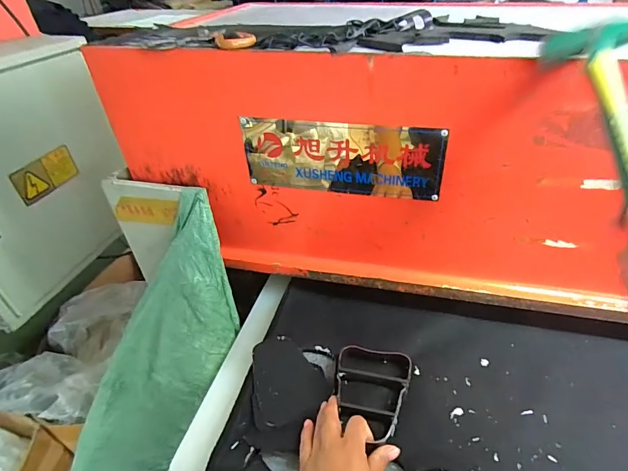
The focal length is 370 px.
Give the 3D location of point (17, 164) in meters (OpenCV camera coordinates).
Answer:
(-0.631, -0.153, 0.848)

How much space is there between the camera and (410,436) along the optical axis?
0.454m

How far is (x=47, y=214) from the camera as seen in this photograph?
91.8 cm

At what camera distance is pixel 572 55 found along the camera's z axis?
0.347 metres

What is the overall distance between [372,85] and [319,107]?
73 millimetres

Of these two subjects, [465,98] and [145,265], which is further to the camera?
[145,265]

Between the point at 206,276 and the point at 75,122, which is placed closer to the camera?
the point at 206,276

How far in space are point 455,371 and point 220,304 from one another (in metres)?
0.368

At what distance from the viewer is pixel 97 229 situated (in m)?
1.050

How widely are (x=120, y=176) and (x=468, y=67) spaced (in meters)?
0.562

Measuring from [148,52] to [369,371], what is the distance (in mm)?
504

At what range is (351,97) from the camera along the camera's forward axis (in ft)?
1.500

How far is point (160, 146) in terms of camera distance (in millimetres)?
579

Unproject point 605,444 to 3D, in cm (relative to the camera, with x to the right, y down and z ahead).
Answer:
(36.2, 26.0, 43.7)

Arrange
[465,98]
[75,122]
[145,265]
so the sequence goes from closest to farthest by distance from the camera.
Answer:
1. [465,98]
2. [145,265]
3. [75,122]

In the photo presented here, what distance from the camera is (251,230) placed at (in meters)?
0.629

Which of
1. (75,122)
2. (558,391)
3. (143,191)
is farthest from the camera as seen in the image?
(75,122)

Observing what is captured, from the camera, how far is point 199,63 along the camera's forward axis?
0.474m

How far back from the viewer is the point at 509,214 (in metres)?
0.495

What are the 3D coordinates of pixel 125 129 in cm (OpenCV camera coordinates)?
(-27.5, -15.7, 57.3)

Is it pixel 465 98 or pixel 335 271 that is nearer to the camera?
pixel 465 98

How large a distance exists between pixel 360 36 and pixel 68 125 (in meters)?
0.808

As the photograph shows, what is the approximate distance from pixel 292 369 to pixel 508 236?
36.3 cm
